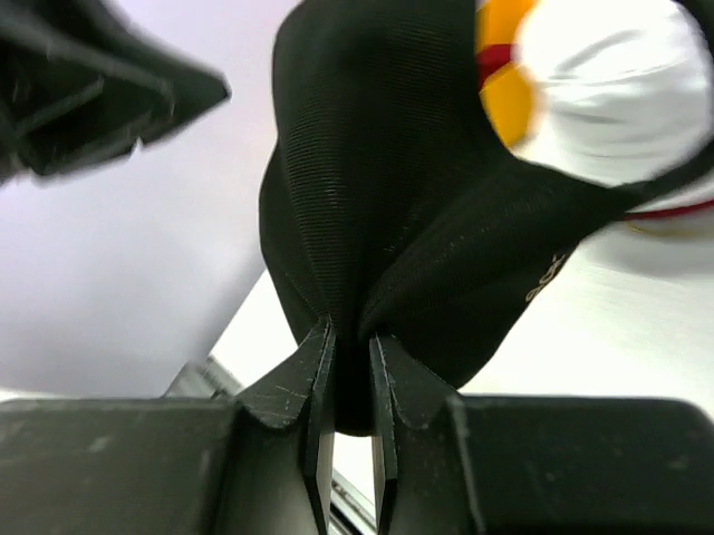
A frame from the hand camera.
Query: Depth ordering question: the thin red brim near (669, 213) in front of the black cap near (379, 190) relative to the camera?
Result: No
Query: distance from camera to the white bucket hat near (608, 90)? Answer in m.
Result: About 0.296 m
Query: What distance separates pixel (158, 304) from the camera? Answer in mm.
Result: About 772 mm
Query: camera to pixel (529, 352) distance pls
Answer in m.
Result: About 0.439 m
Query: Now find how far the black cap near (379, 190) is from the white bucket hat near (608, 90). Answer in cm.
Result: About 24.1 cm
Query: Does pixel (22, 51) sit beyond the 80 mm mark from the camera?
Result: Yes
